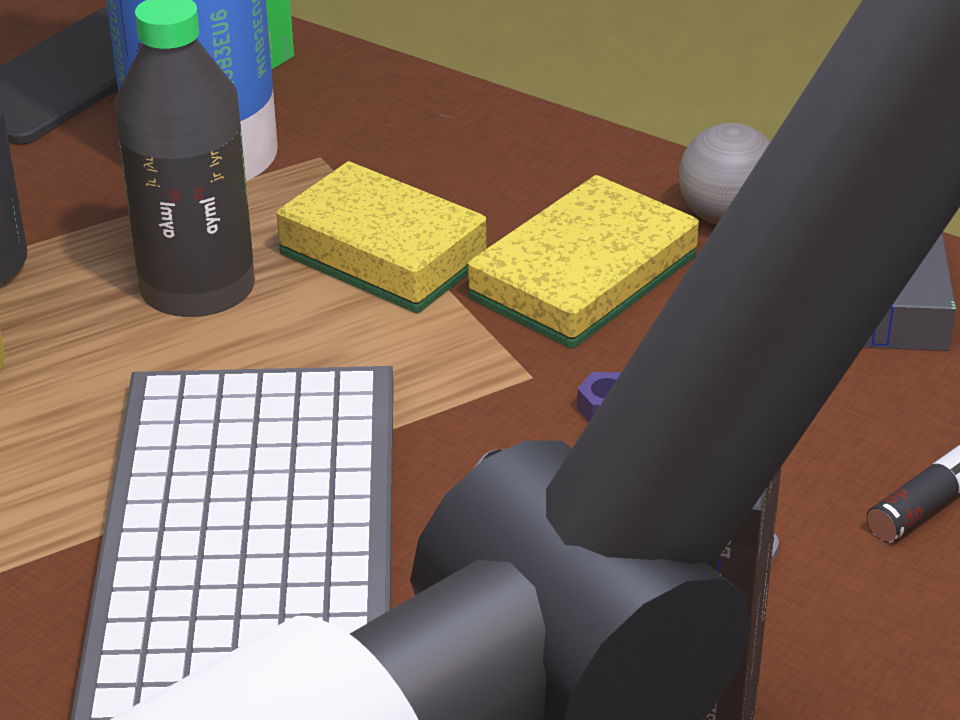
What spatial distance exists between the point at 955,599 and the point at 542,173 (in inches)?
15.45

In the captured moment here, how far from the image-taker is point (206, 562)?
910 mm

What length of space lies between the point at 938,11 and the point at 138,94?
2.017 ft

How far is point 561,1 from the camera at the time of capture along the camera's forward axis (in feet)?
9.719

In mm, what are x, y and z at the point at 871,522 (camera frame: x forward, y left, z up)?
(942, -179, -74)

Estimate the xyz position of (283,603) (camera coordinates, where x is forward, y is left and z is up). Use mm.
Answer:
(894, 85, -106)

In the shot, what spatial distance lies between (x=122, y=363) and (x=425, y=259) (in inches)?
6.47

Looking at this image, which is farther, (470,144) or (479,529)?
(470,144)

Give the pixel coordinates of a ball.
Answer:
(718,167)

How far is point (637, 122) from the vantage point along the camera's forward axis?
2697mm

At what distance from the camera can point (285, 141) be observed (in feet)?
4.009

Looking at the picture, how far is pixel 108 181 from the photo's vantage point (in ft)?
3.901

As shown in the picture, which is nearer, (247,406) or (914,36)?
(914,36)

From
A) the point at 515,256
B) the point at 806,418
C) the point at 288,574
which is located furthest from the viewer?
the point at 515,256

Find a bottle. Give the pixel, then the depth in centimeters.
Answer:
[183, 168], 102.7 centimeters

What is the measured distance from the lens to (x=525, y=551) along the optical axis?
52.0 cm

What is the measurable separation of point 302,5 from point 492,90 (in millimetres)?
1748

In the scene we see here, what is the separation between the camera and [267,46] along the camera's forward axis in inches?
45.89

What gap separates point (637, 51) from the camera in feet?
9.335
